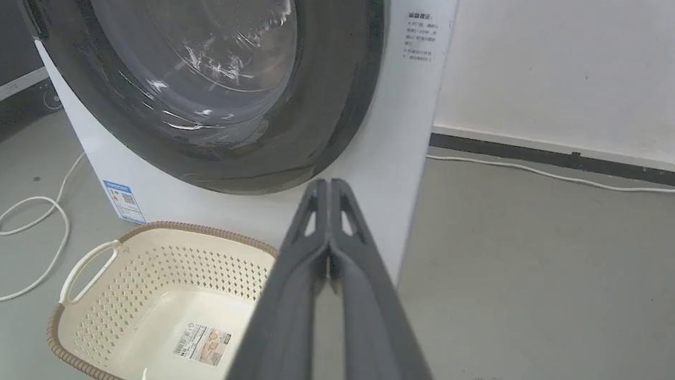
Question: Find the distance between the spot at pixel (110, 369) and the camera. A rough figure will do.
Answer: 52 centimeters

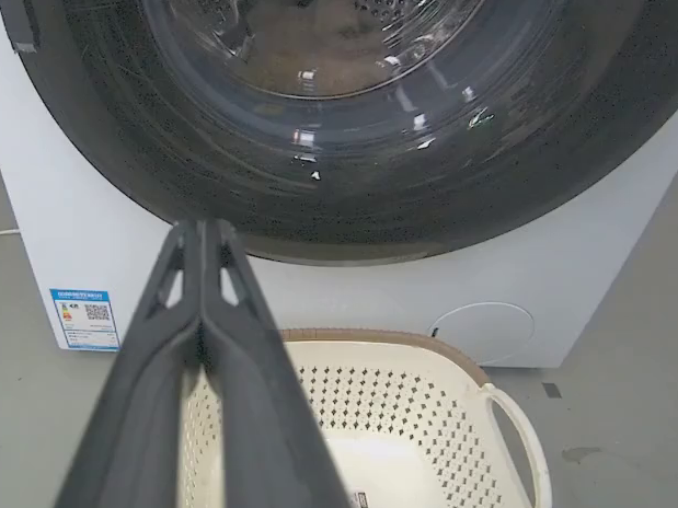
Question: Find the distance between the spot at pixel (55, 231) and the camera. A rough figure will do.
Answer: 50 centimeters

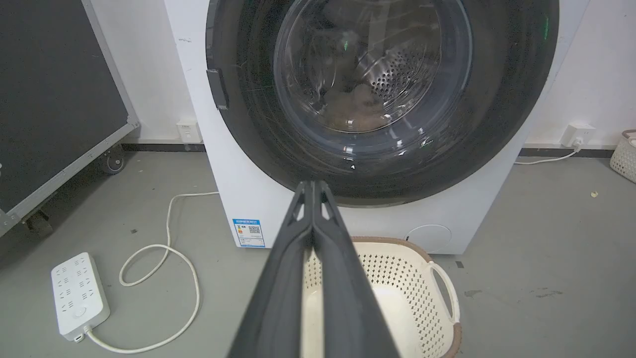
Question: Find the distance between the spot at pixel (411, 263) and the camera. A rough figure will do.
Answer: 53 centimeters

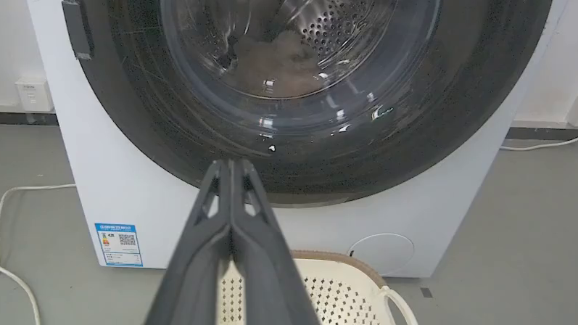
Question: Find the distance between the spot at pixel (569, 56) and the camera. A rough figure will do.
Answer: 107 centimeters

